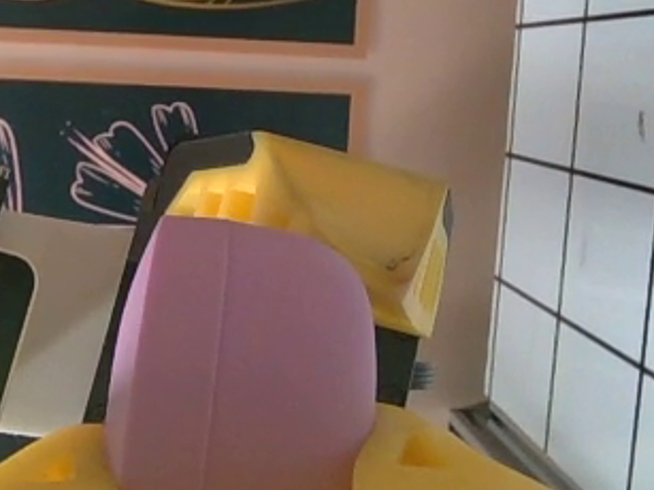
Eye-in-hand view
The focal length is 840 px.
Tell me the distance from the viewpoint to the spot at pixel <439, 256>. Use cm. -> 14.9
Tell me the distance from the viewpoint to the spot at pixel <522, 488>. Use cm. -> 7.9
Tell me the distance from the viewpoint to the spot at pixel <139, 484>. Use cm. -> 7.9
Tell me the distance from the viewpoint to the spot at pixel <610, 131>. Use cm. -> 54.0
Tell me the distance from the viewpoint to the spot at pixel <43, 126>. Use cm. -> 68.8
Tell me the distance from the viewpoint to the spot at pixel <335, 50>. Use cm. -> 72.4
